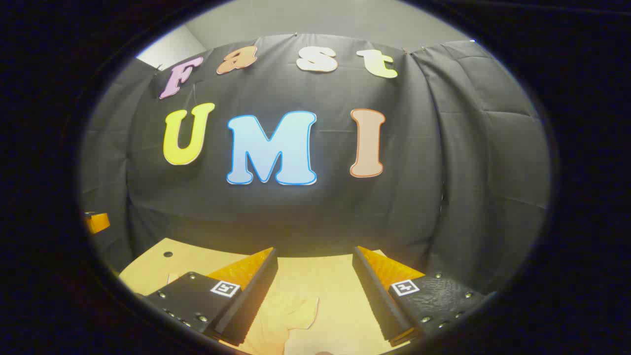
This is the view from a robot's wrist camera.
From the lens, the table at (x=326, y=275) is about 47 centimetres away.
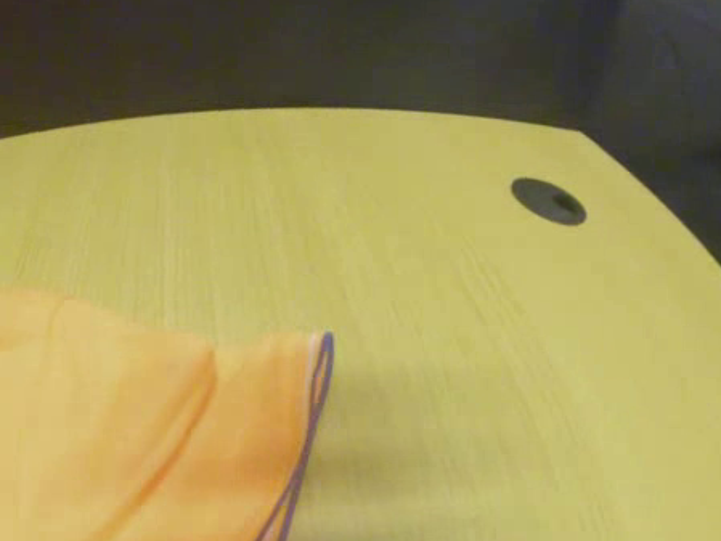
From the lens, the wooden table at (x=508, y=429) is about 19 centimetres away.
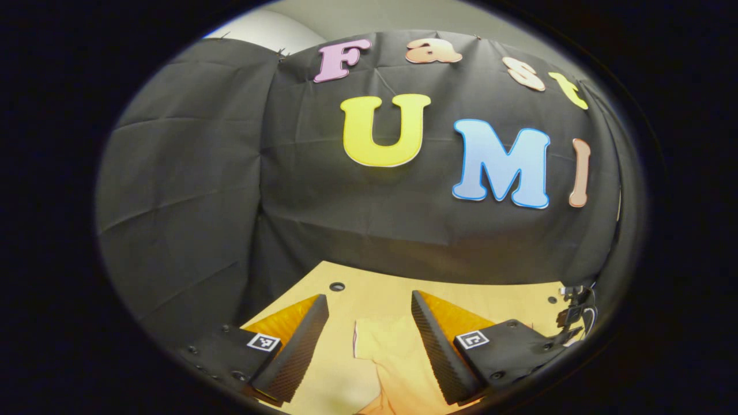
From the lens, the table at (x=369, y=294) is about 62 centimetres away.
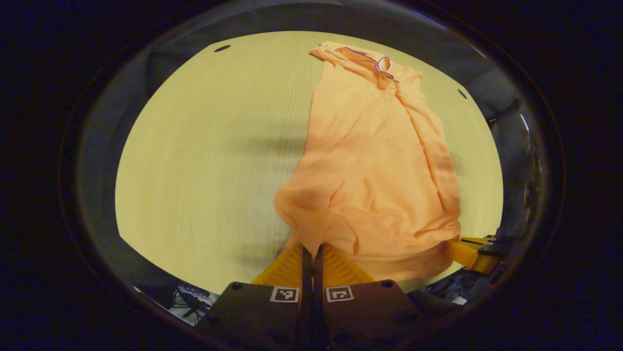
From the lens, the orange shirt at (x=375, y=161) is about 18 centimetres away.
